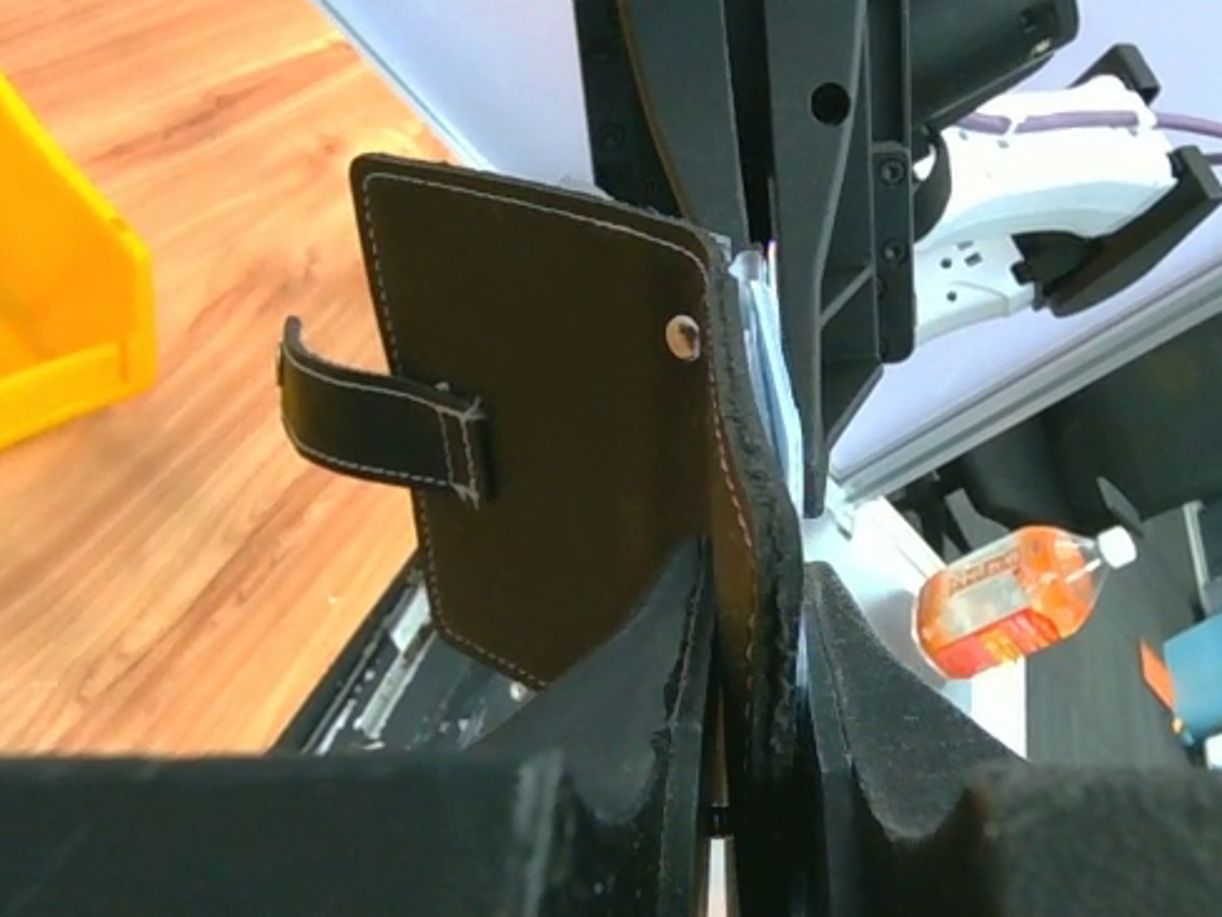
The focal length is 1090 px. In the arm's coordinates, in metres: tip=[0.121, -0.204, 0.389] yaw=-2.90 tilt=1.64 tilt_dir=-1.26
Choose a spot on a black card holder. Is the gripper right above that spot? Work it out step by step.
Black card holder: pixel (554, 417)
Spot straight below the gripper: below the image
Error right in the image ≈ -0.025 m
Error up in the image ≈ 0.026 m
Image right, in the arm's axes = (cos(yaw), sin(yaw)) = (cos(-2.90), sin(-2.90)) = (-0.971, -0.239)
Image up, in the arm's axes = (-sin(yaw), cos(yaw)) = (0.239, -0.971)
Move = error right × image right + error up × image up = -0.025 × (-0.971, -0.239) + 0.026 × (0.239, -0.971) = (0.030, -0.019) m
Goal = tip + move = (0.121, -0.204) + (0.030, -0.019) = (0.151, -0.223) m
Length of the move = √(0.030² + (-0.019)²) = 0.036 m
Lined up (within 0.02 m)? 0.036 ≥ 0.02, so no
